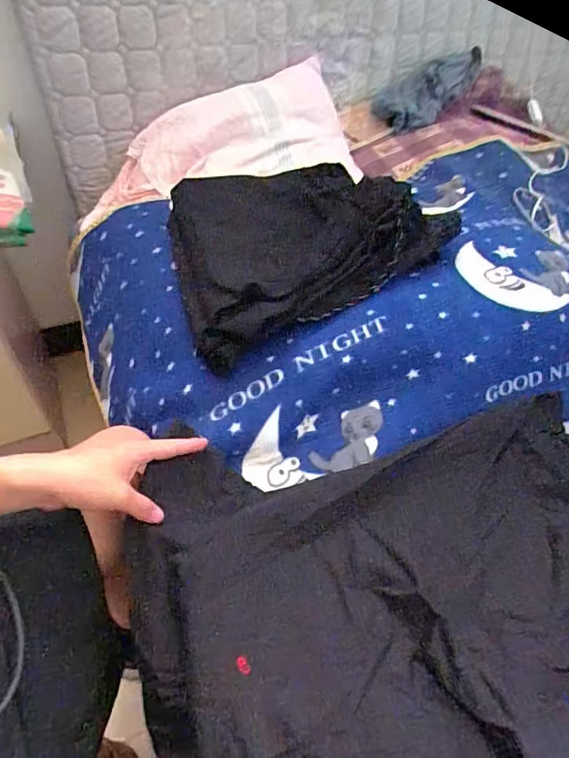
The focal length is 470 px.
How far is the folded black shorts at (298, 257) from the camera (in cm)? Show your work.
Edge pixels: (197, 355), (459, 214)
Physical span ≈ 43.3 cm
Span in the image = √((459 - 197)² + (355 - 214)²) = 298 px
Distance = focal length · physical span / span in the image = 470 · 43.3 / 298 = 68.3 cm
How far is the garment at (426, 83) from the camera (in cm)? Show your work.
Edge pixels: (378, 120), (481, 48)
Physical span ≈ 32.0 cm
Span in the image = √((481 - 378)² + (120 - 48)²) = 126 px
Distance = focal length · physical span / span in the image = 470 · 32.0 / 126 = 119.4 cm
